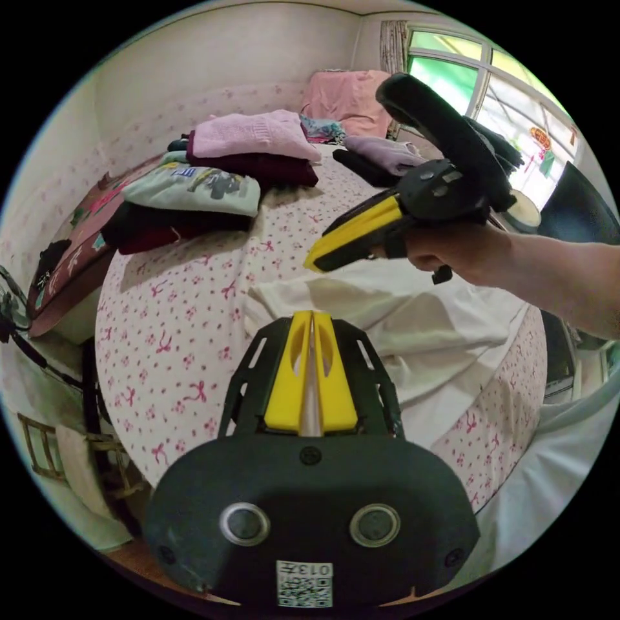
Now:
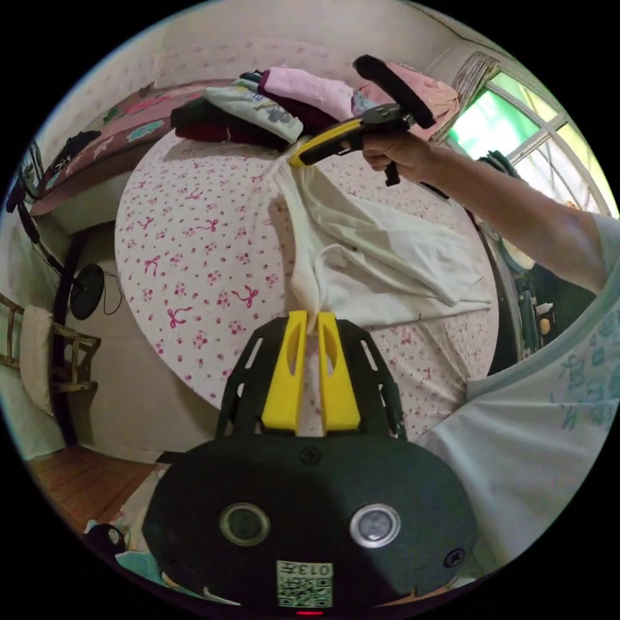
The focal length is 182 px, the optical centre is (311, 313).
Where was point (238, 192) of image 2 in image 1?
[213, 324]
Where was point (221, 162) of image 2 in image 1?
[180, 276]
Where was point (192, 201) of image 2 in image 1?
[165, 355]
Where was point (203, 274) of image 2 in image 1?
hidden
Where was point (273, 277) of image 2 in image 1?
hidden
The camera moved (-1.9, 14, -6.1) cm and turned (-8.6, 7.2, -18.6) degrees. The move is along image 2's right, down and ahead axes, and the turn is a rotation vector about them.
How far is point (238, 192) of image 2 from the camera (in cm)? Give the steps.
Same point in image 1: (213, 324)
Lens distortion: too large to triangulate
Depth by eye: about 24.6 cm
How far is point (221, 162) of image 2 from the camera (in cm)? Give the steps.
Same point in image 1: (180, 276)
Lens distortion: too large to triangulate
Depth by eye: about 25.5 cm
